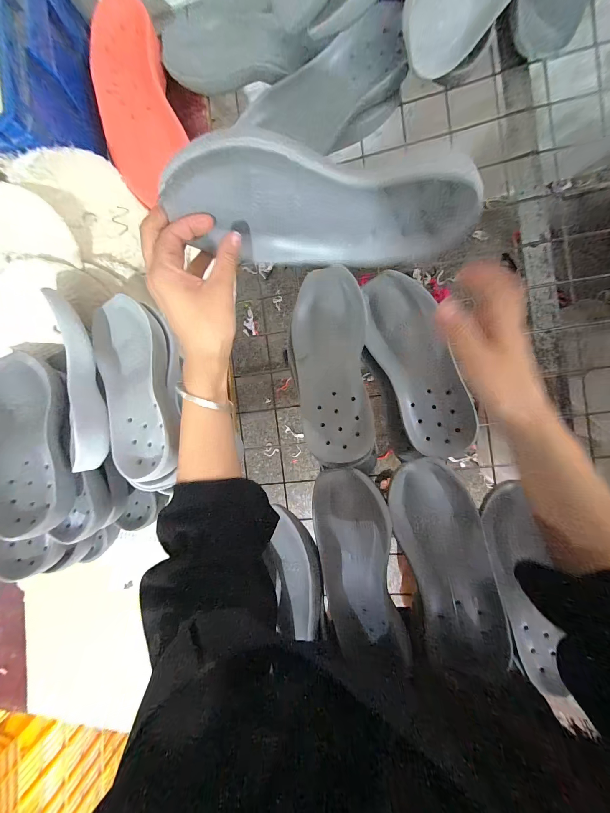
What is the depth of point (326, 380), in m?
0.397
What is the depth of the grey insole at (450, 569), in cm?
37.7
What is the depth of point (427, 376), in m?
0.408
